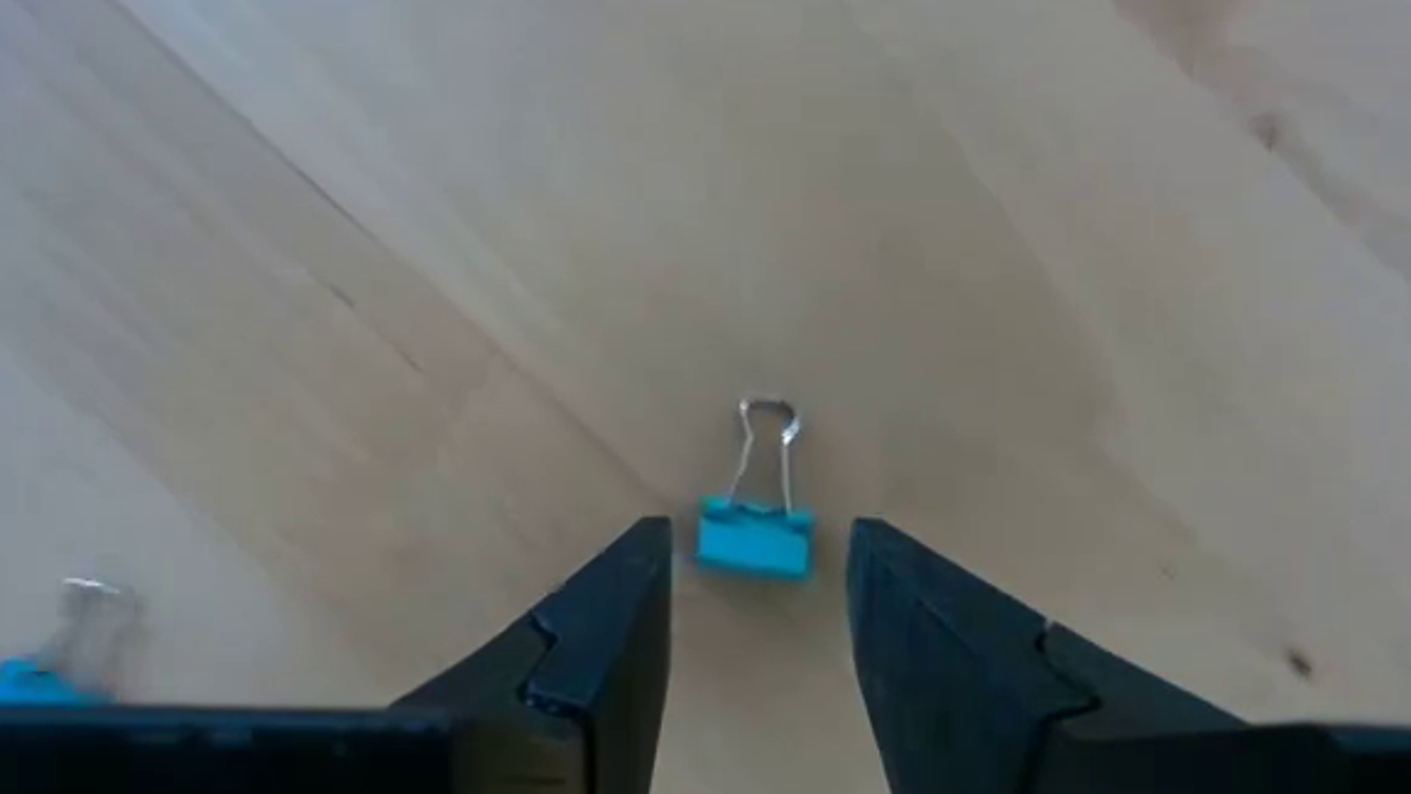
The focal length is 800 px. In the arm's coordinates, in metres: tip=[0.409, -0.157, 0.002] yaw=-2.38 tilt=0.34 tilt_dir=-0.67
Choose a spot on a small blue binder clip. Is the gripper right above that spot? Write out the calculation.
Small blue binder clip: at (758, 537)
Spot straight below the gripper: (762, 544)
Gap right in the picture ≈ -0.001 m
Gap up in the picture ≈ 0.001 m
Picture right, in the arm's axes = (cos(yaw), sin(yaw)) = (cos(-2.38), sin(-2.38)) = (-0.724, -0.690)
Picture up, in the arm's axes = (-sin(yaw), cos(yaw)) = (0.690, -0.724)
Move = gap right × picture right + gap up × picture up = -0.001 × (-0.724, -0.690) + 0.001 × (0.690, -0.724) = (0.001, 0.000) m
Target = tip + move = (0.409, -0.157) + (0.001, 0.000) = (0.410, -0.157) m
Length of the move = √(0.001² + 0.000²) = 0.001 m
Lined up (within 0.02 m)? 0.001 < 0.02, so yes
